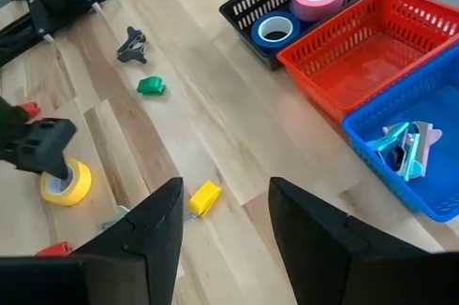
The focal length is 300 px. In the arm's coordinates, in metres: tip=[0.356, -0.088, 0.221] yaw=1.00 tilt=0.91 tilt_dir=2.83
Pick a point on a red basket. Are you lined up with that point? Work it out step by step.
Red basket: pixel (383, 48)
Where the gripper would land if lowered vertically: (287, 262)
Error right in the image ≈ 0.147 m
Error up in the image ≈ 0.234 m
Image right, in the arm's axes = (cos(yaw), sin(yaw)) = (cos(1.00), sin(1.00)) = (0.540, 0.841)
Image up, in the arm's axes = (-sin(yaw), cos(yaw)) = (-0.841, 0.540)
Move = error right * image right + error up * image up = 0.147 * (0.540, 0.841) + 0.234 * (-0.841, 0.540) = (-0.117, 0.250) m
New position = tip + move = (0.356, -0.088) + (-0.117, 0.250) = (0.239, 0.162) m
Distance to move = sqrt((-0.117)^2 + 0.250^2) = 0.276 m
Lined up (within 0.02 m)? 0.276 >= 0.02, so no
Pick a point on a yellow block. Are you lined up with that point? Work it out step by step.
Yellow block: pixel (203, 197)
Where the gripper would land if lowered vertically: (287, 262)
Error right in the image ≈ -0.078 m
Error up in the image ≈ 0.066 m
Image right, in the arm's axes = (cos(yaw), sin(yaw)) = (cos(1.00), sin(1.00)) = (0.540, 0.841)
Image up, in the arm's axes = (-sin(yaw), cos(yaw)) = (-0.841, 0.540)
Move = error right * image right + error up * image up = -0.078 * (0.540, 0.841) + 0.066 * (-0.841, 0.540) = (-0.098, -0.030) m
New position = tip + move = (0.356, -0.088) + (-0.098, -0.030) = (0.258, -0.118) m
Distance to move = sqrt((-0.098)^2 + (-0.030)^2) = 0.102 m
Lined up (within 0.02 m)? 0.102 >= 0.02, so no
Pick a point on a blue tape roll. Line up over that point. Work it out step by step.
Blue tape roll: pixel (276, 30)
Where the gripper would land if lowered vertically: (287, 262)
Error right in the image ≈ 0.027 m, ignoring height (the point only appears left of the landing spot because of the viewpoint)
Error up in the image ≈ 0.293 m
Image right, in the arm's axes = (cos(yaw), sin(yaw)) = (cos(1.00), sin(1.00)) = (0.540, 0.841)
Image up, in the arm's axes = (-sin(yaw), cos(yaw)) = (-0.841, 0.540)
Move = error right * image right + error up * image up = 0.027 * (0.540, 0.841) + 0.293 * (-0.841, 0.540) = (-0.232, 0.181) m
New position = tip + move = (0.356, -0.088) + (-0.232, 0.181) = (0.124, 0.093) m
Distance to move = sqrt((-0.232)^2 + 0.181^2) = 0.294 m
Lined up before moving (within 0.02 m)? 0.294 >= 0.02, so no
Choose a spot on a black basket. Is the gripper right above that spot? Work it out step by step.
Black basket: pixel (247, 6)
Where the gripper would land if lowered vertically: (287, 262)
Error right in the image ≈ -0.005 m
Error up in the image ≈ 0.321 m
Image right, in the arm's axes = (cos(yaw), sin(yaw)) = (cos(1.00), sin(1.00)) = (0.540, 0.841)
Image up, in the arm's axes = (-sin(yaw), cos(yaw)) = (-0.841, 0.540)
Move = error right * image right + error up * image up = -0.005 * (0.540, 0.841) + 0.321 * (-0.841, 0.540) = (-0.273, 0.169) m
New position = tip + move = (0.356, -0.088) + (-0.273, 0.169) = (0.083, 0.081) m
Distance to move = sqrt((-0.273)^2 + 0.169^2) = 0.321 m
Lined up (within 0.02 m)? 0.321 >= 0.02, so no
